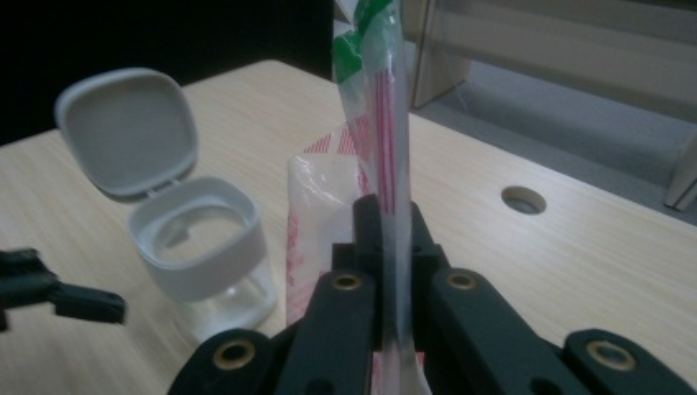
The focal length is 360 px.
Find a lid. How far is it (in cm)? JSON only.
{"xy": [124, 119], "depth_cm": 21.9}
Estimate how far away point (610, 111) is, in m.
2.115
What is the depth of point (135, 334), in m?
0.279
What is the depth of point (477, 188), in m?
0.433
